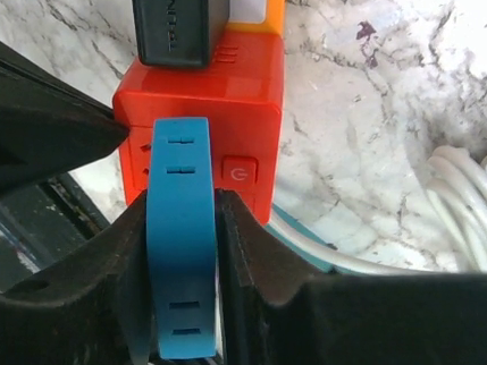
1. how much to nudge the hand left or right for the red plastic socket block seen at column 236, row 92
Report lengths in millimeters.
right 15 mm
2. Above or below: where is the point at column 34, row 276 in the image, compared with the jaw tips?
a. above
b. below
b.
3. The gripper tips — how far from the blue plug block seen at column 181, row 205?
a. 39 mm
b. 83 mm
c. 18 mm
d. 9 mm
a.
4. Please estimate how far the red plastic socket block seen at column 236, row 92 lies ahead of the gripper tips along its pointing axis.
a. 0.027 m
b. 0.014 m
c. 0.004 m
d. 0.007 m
a.
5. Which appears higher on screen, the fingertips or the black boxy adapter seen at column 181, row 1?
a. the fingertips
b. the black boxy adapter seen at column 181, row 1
b.
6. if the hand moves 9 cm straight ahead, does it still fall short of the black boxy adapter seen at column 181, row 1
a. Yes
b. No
b.
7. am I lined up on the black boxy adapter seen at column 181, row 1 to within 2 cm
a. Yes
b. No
b.
